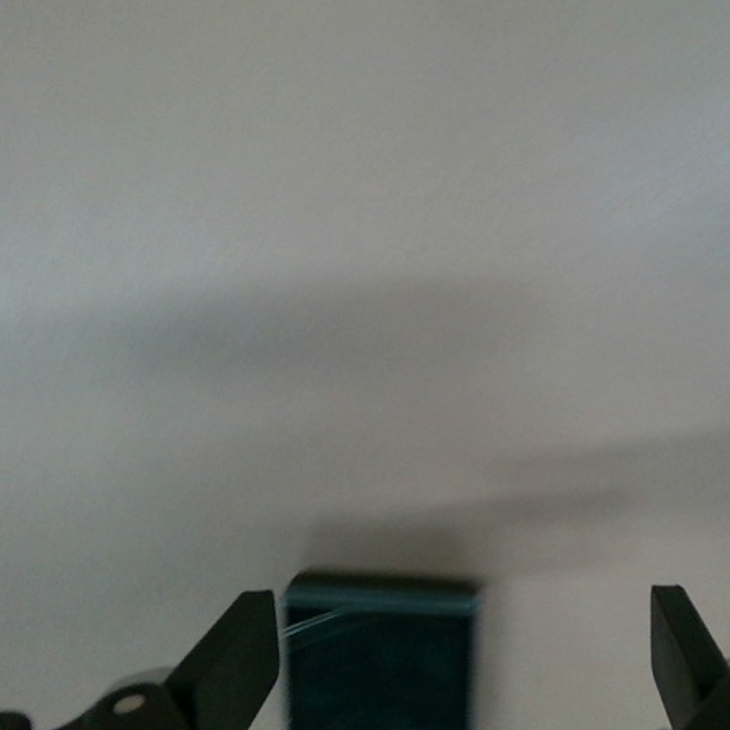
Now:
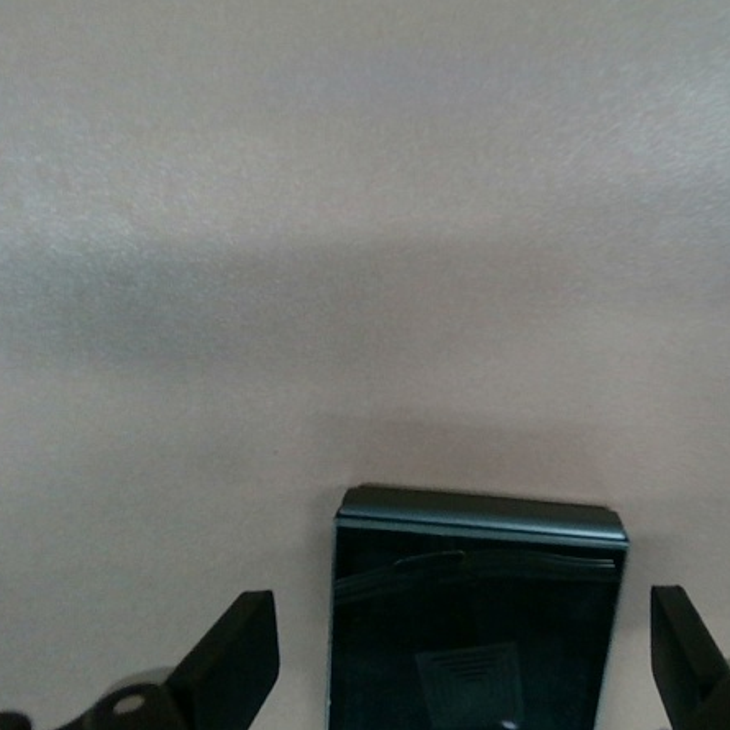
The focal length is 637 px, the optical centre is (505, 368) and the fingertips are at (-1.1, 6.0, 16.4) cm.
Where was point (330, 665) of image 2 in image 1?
[288, 693]
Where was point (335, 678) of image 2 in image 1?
[291, 702]
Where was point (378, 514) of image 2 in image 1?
[317, 595]
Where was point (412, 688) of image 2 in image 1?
[344, 712]
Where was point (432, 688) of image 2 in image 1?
[357, 713]
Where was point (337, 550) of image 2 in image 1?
[286, 614]
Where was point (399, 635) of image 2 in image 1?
[333, 674]
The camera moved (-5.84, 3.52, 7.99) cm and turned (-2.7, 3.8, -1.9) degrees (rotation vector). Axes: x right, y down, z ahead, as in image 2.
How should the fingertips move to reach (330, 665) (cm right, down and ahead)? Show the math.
In image 1: (288, 693)
Lens distortion: small
Corrected for the turn = (288, 693) rotated by (2.7, -3.8, 1.9) degrees = (235, 656)
Disparity in x = 235 - 330 = -95 px
Pixels from centre = 235 - 505 = -270 px
Depth = (focal length * move right - pixels from centre * move ahead) / disparity = (637 * (-5.84) - (-270) * 7.99) / (-95) = (-3720.08 - (-2157.3)) / (-95) = -1562.78 / (-95) = 16.5 cm
Right of the camera = (x - centre x) * depth / focal length = (330 - 505) * 16.5 / 637 = -4.5 cm
Down from the camera = (y - centre y) * depth / focal length = (665 - 368) * 16.5 / 637 = 7.7 cm
From the fingertips = (right, down, depth) - fingertips = (-4.5, 7.7, 16.5) - (-1.1, 6.0, 16.4) = (-3.4, 1.7, 0.1) cm
Between the fingers? maybe
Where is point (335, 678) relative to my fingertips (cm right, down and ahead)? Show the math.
In image 1: (291, 702)
Lens distortion: small
Corrected for the turn = (291, 702) rotated by (2.7, -3.8, 1.9) degrees = (238, 665)
Disparity in x = 238 - 335 = -97 px
Pixels from centre = 238 - 505 = -267 px
Depth = (focal length * move right - pixels from centre * move ahead) / disparity = (637 * (-5.84) - (-267) * 7.99) / (-97) = (-3720.08 - (-2133.33)) / (-97) = -1586.75 / (-97) = 16.4 cm
Right of the camera = (x - centre x) * depth / focal length = (335 - 505) * 16.4 / 637 = -4.4 cm
Down from the camera = (y - centre y) * depth / focal length = (678 - 368) * 16.4 / 637 = 8.0 cm
From the fingertips = (right, down, depth) - fingertips = (-4.4, 8.0, 16.4) - (-1.1, 6.0, 16.4) = (-3.3, 2.0, 0.0) cm
Between the fingers? no
